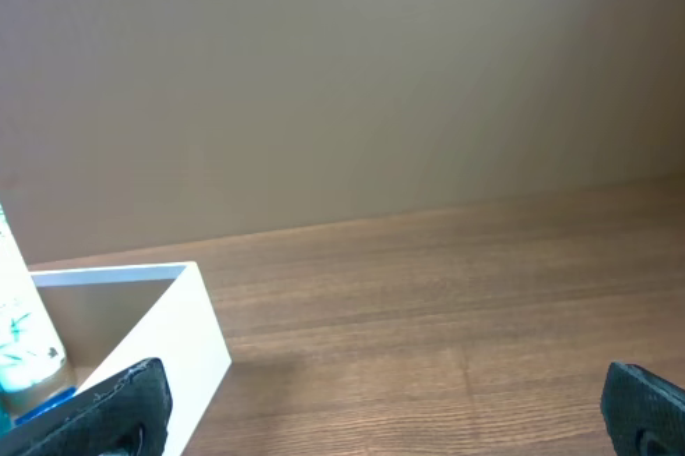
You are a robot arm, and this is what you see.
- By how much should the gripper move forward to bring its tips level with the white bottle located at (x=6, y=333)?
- 19.2 centimeters
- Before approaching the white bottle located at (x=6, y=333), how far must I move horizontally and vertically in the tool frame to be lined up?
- left 29.2 centimeters / down 14.6 centimeters
